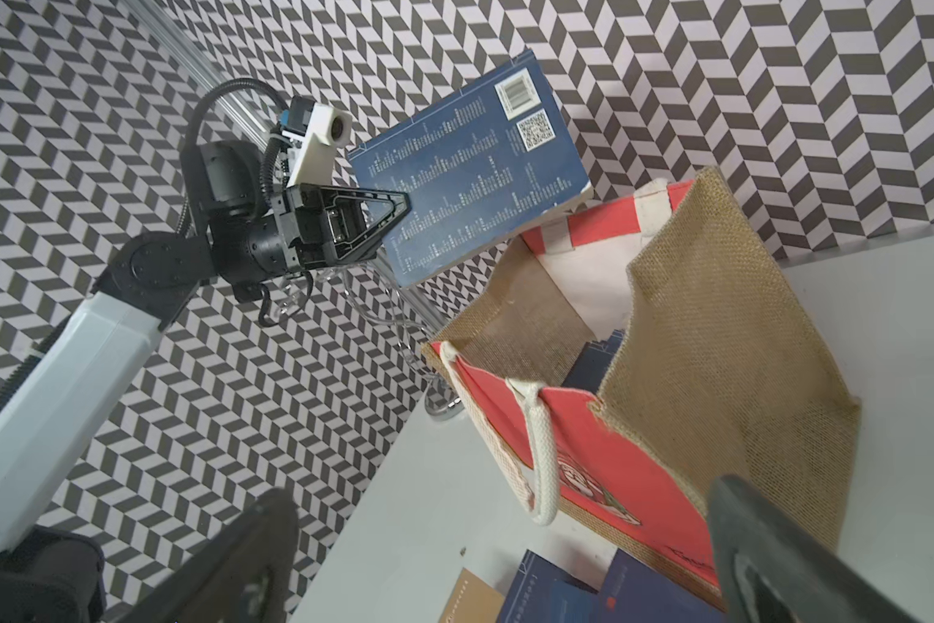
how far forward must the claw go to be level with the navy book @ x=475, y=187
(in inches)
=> 11.3
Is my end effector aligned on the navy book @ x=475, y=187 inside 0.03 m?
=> yes
